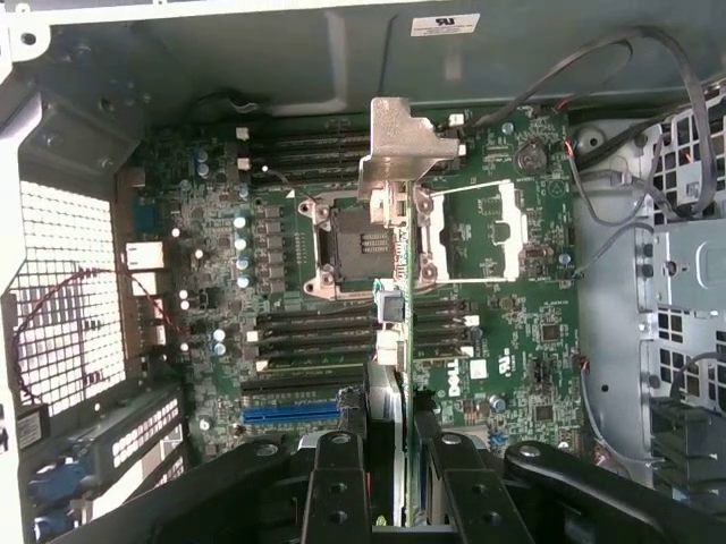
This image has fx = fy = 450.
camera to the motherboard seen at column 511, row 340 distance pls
0.319 metres

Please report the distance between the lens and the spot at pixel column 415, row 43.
0.222 metres

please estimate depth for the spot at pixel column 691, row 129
0.288 metres

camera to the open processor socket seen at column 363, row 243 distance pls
0.313 metres

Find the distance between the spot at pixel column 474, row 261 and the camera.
0.316 metres

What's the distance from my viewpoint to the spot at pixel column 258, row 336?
0.298 metres

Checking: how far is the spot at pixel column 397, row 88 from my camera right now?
0.278 metres

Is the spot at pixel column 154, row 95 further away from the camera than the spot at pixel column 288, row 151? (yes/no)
no

